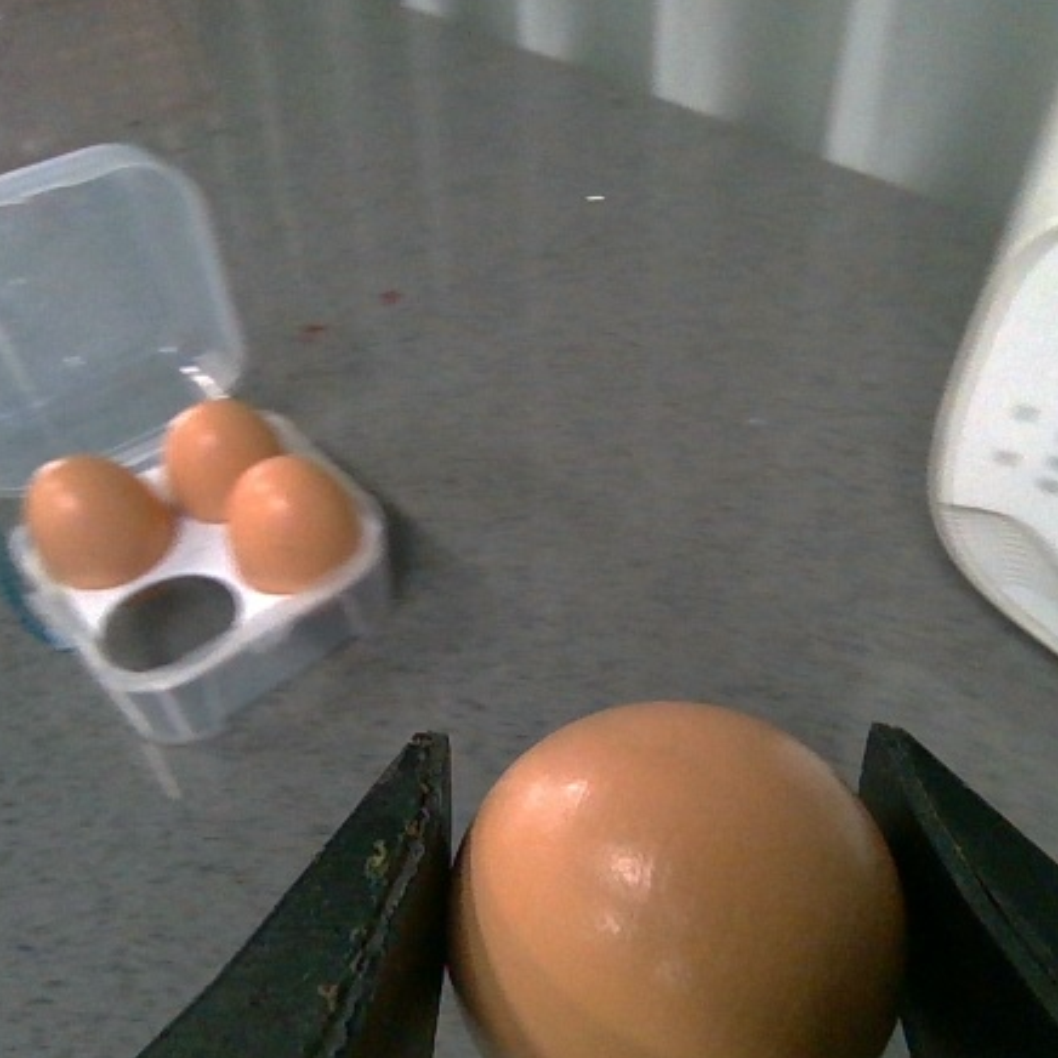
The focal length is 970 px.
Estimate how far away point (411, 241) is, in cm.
53.3
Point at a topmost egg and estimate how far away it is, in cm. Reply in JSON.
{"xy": [219, 438], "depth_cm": 31.6}
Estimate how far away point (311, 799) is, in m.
0.285
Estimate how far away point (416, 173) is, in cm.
59.8
